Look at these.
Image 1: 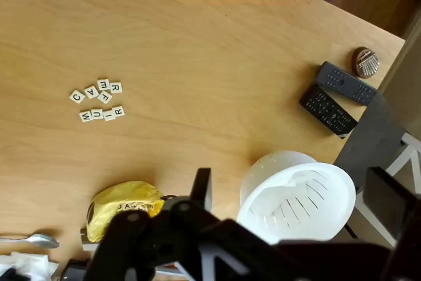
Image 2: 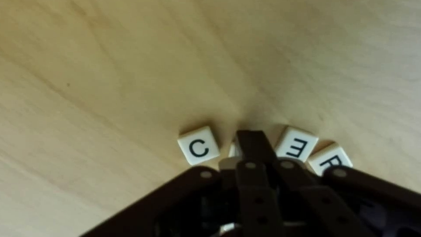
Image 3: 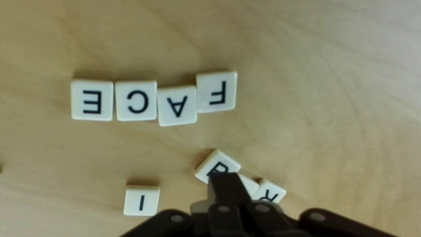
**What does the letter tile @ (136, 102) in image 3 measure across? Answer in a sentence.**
To fit around the letter tile @ (136, 102) in image 3, the fingers should spread 1.9 cm.

